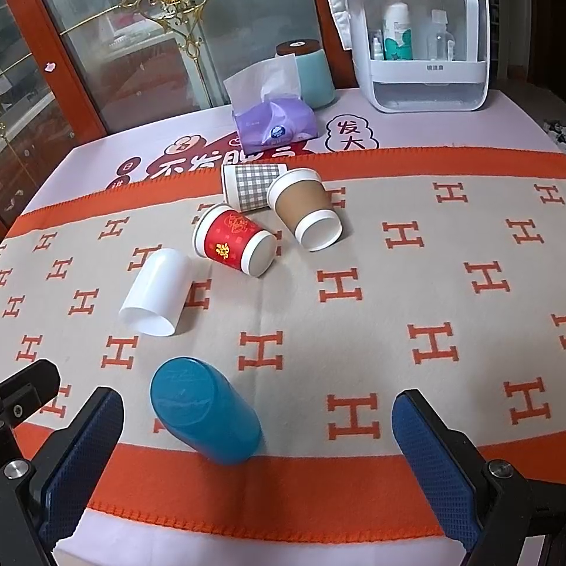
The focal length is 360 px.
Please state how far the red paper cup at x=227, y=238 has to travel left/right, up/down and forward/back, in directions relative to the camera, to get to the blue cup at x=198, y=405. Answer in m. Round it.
Left 0.01 m; down 0.15 m; back 0.16 m
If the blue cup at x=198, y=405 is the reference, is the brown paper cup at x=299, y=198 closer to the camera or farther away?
Farther
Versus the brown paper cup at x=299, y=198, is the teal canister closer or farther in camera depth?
Farther
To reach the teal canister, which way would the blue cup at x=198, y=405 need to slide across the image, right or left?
Right
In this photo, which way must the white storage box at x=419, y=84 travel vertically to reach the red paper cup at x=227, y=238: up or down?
Down
